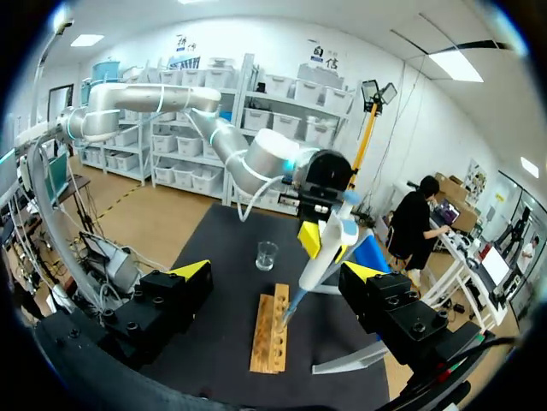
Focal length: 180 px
Input: Depth of the spot at pixel (374, 169) from the viewer? Use meters.
Output: 2.36 metres
Input: Depth-wise, the spot at pixel (226, 344) or the spot at pixel (309, 176): which comes first?
Output: the spot at pixel (309, 176)
Input: Is the spot at pixel (356, 151) nearer than 1 metre to the camera or not? True or false?
Output: false
